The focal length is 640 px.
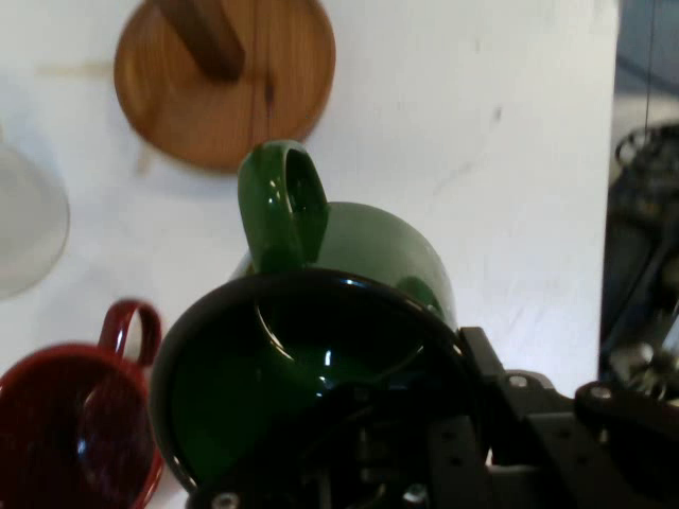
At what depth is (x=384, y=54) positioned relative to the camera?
43.1 centimetres

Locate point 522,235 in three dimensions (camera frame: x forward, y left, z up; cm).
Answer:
(39.3, -11.1, 1.1)

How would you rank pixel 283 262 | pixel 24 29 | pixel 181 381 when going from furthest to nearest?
pixel 24 29 > pixel 181 381 > pixel 283 262

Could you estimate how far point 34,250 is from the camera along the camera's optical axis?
1.310 ft

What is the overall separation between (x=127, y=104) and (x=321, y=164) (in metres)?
0.14

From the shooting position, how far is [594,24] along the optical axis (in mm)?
418

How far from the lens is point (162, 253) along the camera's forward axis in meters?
0.42

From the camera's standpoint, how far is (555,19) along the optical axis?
0.42 meters

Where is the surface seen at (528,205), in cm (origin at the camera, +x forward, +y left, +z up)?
(39.7, -11.6, 3.0)

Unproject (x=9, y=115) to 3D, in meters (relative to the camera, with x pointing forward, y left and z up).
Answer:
(0.454, 0.232, 0.097)

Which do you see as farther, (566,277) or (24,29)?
(24,29)

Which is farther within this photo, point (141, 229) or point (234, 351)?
point (141, 229)

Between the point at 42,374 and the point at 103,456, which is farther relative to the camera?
the point at 103,456

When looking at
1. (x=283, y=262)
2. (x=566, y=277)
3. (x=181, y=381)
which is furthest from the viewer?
(x=566, y=277)

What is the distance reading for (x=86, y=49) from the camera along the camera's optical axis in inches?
18.08

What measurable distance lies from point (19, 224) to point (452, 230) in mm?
258

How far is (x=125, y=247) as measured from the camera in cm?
42.2

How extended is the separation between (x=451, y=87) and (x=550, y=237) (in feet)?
0.38

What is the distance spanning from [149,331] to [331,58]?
0.698 feet

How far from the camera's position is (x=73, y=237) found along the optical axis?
42.8 cm

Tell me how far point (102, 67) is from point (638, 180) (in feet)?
2.27

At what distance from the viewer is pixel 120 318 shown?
346mm

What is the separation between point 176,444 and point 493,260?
0.867 ft
